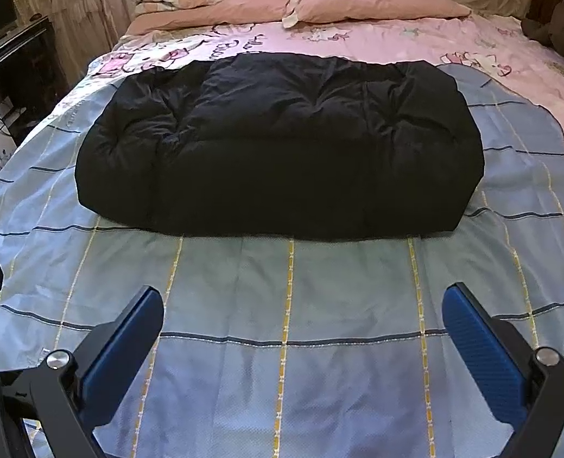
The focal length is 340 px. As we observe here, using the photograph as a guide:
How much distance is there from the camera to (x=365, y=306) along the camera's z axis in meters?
0.361

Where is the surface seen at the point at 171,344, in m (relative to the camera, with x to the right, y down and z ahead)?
(-0.127, 0.133, 0.353)

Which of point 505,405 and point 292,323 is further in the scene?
point 292,323

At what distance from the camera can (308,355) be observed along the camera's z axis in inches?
13.10

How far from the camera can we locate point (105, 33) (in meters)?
1.314

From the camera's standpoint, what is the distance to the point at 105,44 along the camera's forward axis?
135.0 centimetres

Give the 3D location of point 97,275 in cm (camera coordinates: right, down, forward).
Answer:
(-25.6, 7.0, 41.4)

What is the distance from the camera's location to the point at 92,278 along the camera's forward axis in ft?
1.351

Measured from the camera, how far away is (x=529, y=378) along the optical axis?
0.196 feet

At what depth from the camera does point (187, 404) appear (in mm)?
307

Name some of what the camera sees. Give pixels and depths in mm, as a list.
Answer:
- blue plaid sheet (288, 355): 335 mm
- pink cartoon-print sheet (364, 40): 847 mm

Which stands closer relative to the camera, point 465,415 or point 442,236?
point 465,415

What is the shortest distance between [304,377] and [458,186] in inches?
10.92

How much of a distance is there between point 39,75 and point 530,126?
2142 millimetres

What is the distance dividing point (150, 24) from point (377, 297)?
1.268 meters

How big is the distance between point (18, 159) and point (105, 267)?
47.3cm

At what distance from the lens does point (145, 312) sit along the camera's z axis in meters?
0.101
